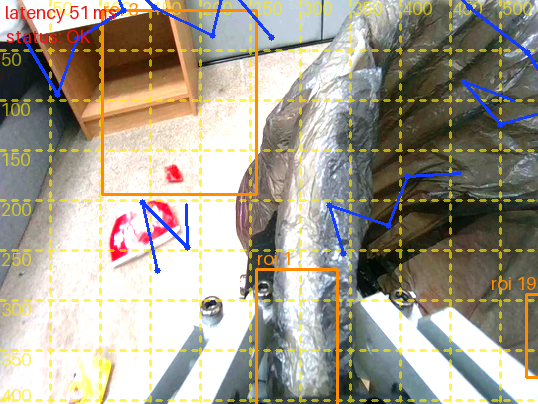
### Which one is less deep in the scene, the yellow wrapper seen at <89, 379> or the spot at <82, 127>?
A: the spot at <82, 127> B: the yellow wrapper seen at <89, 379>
B

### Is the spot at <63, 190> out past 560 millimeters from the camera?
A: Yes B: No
A

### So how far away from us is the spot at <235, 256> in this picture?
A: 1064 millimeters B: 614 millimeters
B

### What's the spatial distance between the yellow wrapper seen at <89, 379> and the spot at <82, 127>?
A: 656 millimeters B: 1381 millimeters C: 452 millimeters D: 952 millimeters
A

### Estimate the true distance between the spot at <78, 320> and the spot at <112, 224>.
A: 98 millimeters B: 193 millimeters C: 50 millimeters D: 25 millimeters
B

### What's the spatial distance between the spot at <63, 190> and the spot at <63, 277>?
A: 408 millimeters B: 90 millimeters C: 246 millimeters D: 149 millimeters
C

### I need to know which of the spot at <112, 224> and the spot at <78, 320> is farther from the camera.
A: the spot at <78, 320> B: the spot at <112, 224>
B

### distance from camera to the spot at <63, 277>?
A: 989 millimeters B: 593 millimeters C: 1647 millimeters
B

